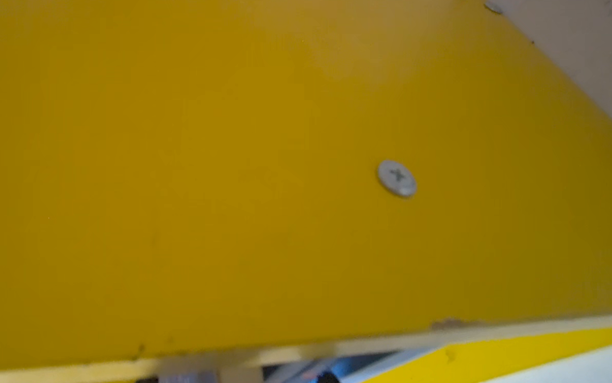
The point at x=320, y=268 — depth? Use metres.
Looks like 0.073 m.
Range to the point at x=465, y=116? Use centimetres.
Approximately 13.6 cm.
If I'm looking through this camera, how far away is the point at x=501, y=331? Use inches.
I'd say 3.4 in.
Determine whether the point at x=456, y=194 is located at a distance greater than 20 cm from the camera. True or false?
false
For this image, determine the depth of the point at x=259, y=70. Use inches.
About 4.1 in from the camera.
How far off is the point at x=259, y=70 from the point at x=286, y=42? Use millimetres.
Roughly 22 mm.
